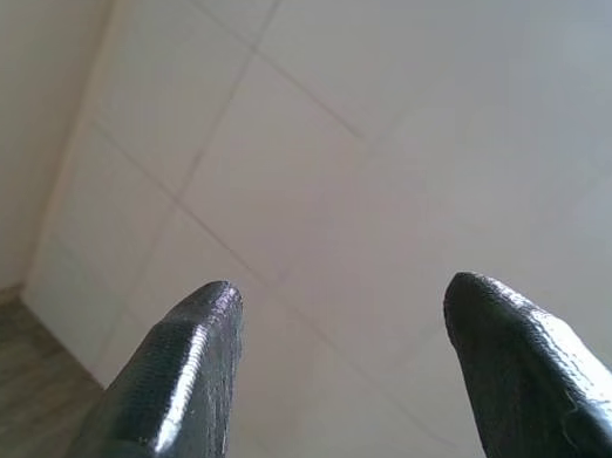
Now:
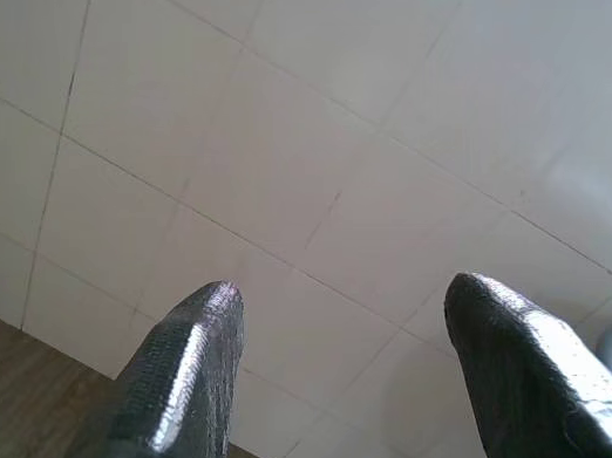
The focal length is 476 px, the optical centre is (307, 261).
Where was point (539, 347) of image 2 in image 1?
on the gripper
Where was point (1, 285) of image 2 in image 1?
[86, 327]
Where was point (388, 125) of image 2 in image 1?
[521, 262]
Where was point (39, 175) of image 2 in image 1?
[148, 234]
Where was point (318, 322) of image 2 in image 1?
[392, 452]
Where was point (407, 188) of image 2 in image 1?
hidden
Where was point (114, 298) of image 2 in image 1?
hidden
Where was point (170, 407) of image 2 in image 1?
on the gripper
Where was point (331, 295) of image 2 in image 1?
[414, 427]
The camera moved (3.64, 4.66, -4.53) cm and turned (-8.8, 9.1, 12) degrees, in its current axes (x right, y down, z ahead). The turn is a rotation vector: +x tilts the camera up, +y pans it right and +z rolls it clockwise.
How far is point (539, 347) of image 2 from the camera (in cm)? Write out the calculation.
In image 1: it moves with the camera, so can't triangulate
Depth by eye: about 6.8 cm
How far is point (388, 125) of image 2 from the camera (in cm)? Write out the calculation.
In image 1: (521, 262)
Lens distortion: small
Without the rotation = (521, 262) rotated by (8.8, -9.1, -12) degrees = (427, 155)
Shift in x = 427 - 388 = 39 px
Pixels from centre = 427 - 307 = 120 px
Depth = (focal length * move right - pixels from centre * move ahead) / shift = (476 * 3.64 - 120 * (-4.53)) / 39 = (1732.64 - (-543.6)) / 39 = 2276.24 / 39 = 58.4 cm
